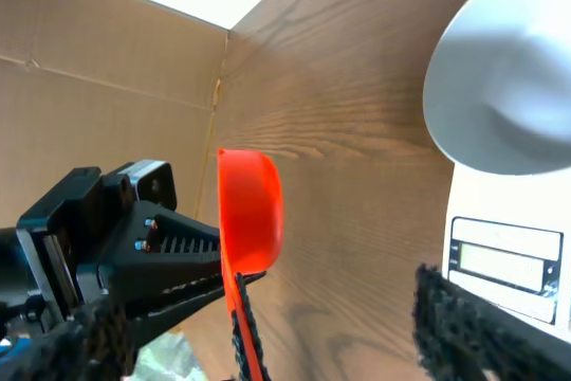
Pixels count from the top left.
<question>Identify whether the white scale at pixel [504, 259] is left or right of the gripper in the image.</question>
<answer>Right.</answer>
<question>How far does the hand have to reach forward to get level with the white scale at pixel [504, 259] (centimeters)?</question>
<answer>11.2 centimeters.</answer>
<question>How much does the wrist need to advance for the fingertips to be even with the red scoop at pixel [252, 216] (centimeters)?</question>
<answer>5.7 centimeters.</answer>
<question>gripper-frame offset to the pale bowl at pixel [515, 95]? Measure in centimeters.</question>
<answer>Right: 16.1 centimeters, up: 3.6 centimeters and forward: 14.8 centimeters.</answer>
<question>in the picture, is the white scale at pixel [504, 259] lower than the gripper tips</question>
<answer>No.</answer>
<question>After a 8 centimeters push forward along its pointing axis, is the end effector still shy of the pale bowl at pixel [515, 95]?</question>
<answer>Yes.</answer>
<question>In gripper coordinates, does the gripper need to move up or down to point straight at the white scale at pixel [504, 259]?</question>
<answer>Down.</answer>
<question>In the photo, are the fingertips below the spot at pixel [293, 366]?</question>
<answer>No.</answer>
